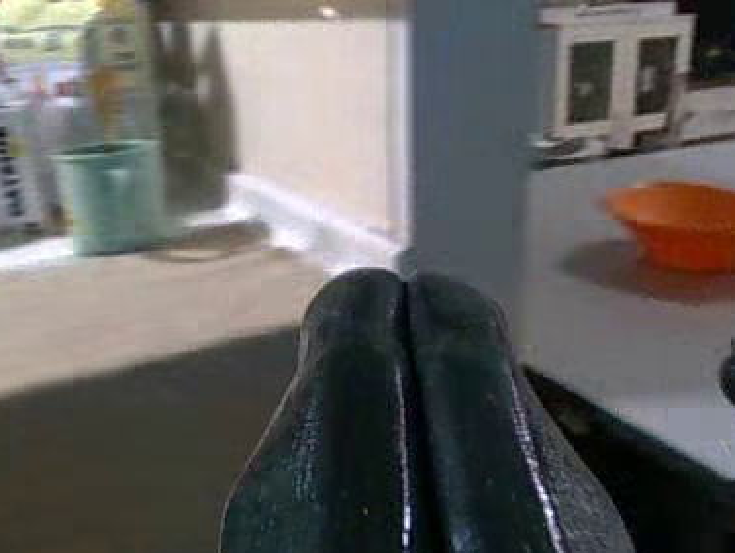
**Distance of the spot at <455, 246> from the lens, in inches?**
~19.7 inches.

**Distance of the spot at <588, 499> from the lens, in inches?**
~2.5 inches.

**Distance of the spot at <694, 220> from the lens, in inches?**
~34.8 inches.

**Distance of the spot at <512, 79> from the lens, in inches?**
~19.3 inches.

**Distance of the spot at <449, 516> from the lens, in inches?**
~2.4 inches.

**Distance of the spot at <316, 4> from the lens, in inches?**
~20.5 inches.

